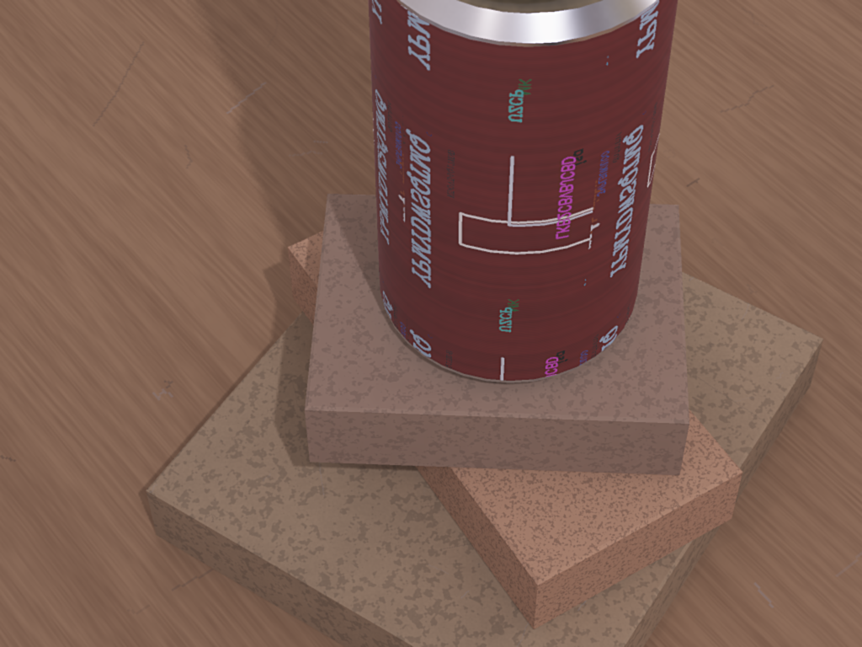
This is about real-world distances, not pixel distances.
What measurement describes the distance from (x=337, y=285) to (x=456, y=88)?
111mm

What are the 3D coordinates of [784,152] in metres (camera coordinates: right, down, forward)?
(0.116, -0.056, 0.604)

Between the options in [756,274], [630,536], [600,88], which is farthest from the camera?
[756,274]

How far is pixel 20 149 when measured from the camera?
605mm

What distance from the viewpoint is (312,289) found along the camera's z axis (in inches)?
20.19

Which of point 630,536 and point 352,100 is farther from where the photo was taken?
point 352,100

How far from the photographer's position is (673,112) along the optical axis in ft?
2.017

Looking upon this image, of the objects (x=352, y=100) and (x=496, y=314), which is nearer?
(x=496, y=314)

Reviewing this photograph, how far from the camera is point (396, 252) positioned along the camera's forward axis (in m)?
0.436

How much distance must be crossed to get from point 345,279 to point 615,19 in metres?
0.136

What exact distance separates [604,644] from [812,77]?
0.800 feet

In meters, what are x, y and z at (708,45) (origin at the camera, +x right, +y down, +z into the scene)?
(0.096, -0.096, 0.634)

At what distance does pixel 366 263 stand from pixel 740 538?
13.3cm

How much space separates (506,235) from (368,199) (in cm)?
9.3

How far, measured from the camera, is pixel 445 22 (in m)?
0.364

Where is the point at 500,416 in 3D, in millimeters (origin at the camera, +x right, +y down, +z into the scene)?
(17, 23, 451)

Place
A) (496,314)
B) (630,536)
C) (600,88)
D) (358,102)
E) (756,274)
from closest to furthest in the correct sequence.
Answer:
(600,88) → (496,314) → (630,536) → (756,274) → (358,102)

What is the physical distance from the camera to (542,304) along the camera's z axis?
1.403ft

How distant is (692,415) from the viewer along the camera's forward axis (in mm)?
480

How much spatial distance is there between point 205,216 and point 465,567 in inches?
6.53

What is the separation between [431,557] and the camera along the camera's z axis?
48.3 centimetres

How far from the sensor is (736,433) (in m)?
0.506
